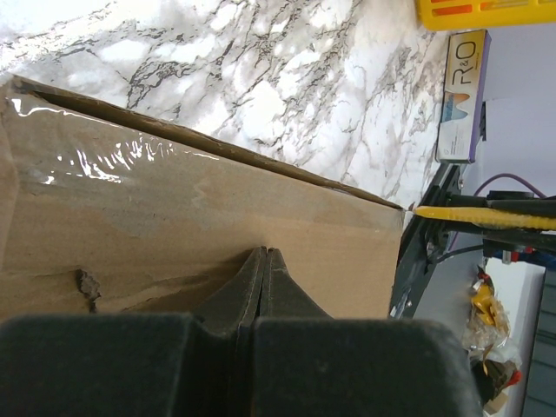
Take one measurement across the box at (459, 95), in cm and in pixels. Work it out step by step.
Real size ≈ 5.4 cm
Opposite edges: (444, 93), (482, 98)
Size in pixels = √((482 - 444)² + (98 - 93)²) = 38 px
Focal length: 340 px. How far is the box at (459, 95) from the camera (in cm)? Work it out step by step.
Distance = focal length × real size / size in pixels = 340 × 5.4 / 38 = 48.3 cm
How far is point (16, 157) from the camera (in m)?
0.10
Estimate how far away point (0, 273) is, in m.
0.09
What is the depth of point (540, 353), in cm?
204.3
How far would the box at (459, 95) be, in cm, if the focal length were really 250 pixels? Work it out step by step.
Distance = focal length × real size / size in pixels = 250 × 5.4 / 38 = 35.5 cm
